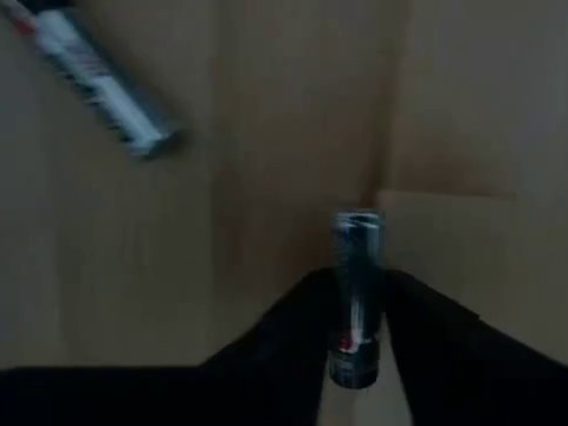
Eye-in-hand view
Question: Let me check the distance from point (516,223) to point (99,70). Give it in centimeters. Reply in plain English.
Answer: Going straight from point (516,223) to point (99,70) covers 10.8 centimeters.

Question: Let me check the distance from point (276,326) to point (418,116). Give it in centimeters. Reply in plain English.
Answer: Going straight from point (276,326) to point (418,116) covers 6.1 centimeters.

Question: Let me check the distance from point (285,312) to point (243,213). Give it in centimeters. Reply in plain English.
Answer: Going straight from point (285,312) to point (243,213) covers 3.9 centimeters.

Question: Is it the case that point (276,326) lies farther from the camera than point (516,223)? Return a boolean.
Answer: False

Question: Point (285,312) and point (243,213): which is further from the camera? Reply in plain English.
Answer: In terms of distance to the camera, between point (285,312) and point (243,213) the larger belongs to point (243,213).

